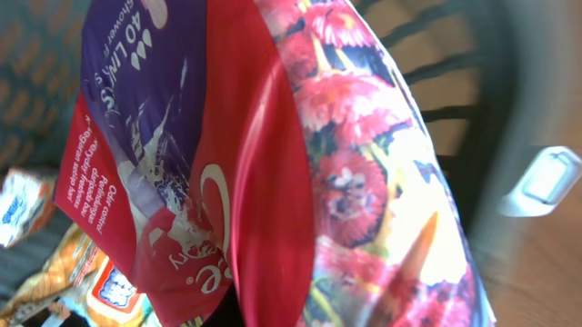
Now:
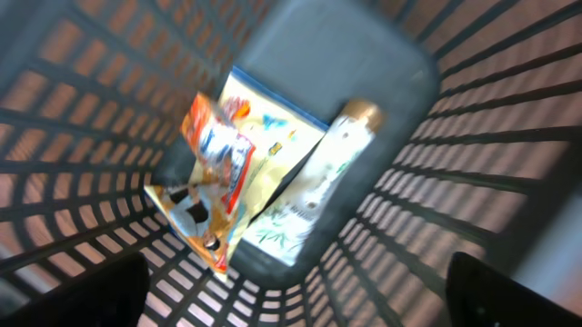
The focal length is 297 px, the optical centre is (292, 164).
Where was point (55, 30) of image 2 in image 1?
out of view
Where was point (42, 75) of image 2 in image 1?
out of view
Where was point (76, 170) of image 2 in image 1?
out of view
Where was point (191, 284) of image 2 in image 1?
out of view
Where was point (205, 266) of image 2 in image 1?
out of view
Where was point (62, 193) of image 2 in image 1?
out of view
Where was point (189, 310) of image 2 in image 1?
out of view
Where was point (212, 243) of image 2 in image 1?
out of view
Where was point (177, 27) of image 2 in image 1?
out of view
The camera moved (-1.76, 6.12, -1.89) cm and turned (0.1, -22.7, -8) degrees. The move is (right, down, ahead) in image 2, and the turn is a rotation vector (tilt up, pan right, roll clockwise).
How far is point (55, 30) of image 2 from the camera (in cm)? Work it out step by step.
Same point in image 1: out of view, so can't triangulate
Depth by eye ≈ 16.8 cm
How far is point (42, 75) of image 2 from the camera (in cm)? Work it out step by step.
Same point in image 1: out of view, so can't triangulate
Depth by eye ≈ 17.8 cm
